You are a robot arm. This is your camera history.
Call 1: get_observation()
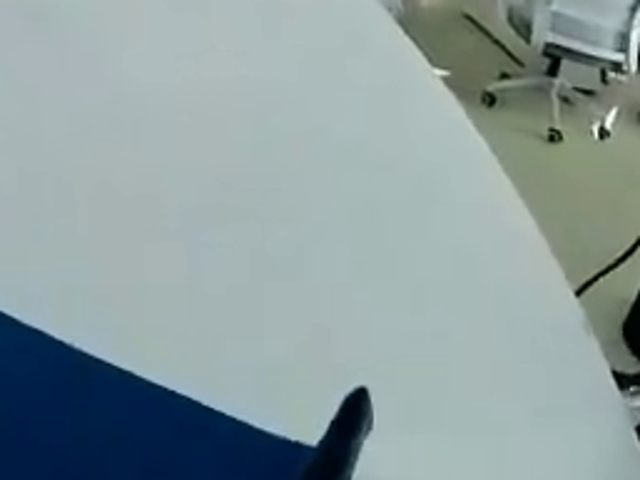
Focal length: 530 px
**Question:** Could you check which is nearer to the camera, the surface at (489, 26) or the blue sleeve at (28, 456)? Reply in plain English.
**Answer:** The blue sleeve at (28, 456) is in front.

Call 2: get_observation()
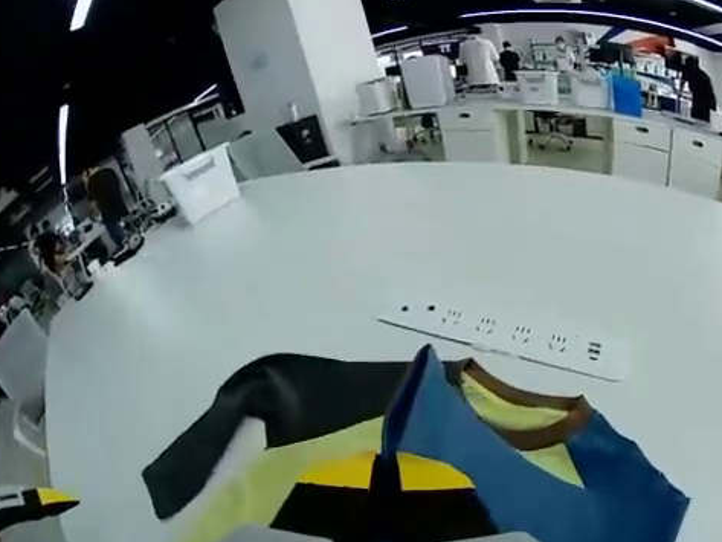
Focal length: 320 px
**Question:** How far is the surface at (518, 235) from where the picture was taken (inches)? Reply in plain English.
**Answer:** Depth: 18.3 inches.

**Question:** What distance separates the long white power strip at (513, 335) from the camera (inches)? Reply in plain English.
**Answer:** That's 12.3 inches.

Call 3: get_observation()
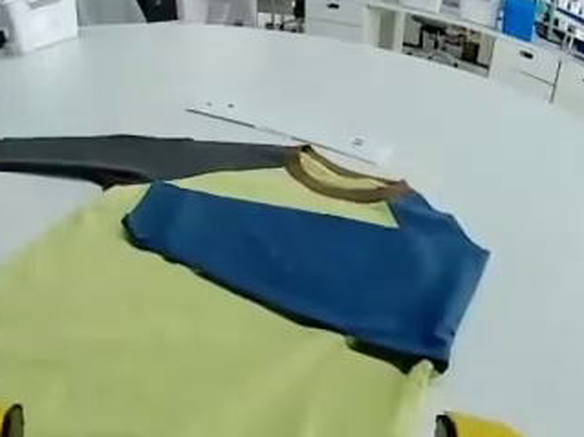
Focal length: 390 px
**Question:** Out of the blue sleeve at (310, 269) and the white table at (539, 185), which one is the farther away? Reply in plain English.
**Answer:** the white table

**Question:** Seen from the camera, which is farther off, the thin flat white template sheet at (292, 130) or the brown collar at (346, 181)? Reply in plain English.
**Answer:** That would be the thin flat white template sheet.

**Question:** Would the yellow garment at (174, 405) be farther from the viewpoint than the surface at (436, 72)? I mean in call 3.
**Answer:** no

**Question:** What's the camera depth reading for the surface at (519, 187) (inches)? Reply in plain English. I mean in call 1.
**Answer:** The depth is 65.5 inches.

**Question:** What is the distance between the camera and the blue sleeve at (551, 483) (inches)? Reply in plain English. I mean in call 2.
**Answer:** Its depth is about 6.4 inches.

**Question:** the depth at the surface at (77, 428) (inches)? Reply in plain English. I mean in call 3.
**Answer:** 7.0 inches from the camera.

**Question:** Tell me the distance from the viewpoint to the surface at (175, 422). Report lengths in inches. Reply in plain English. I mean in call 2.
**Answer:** Estimated at 13.1 inches.

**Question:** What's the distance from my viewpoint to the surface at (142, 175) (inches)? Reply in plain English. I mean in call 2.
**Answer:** About 176.4 inches.

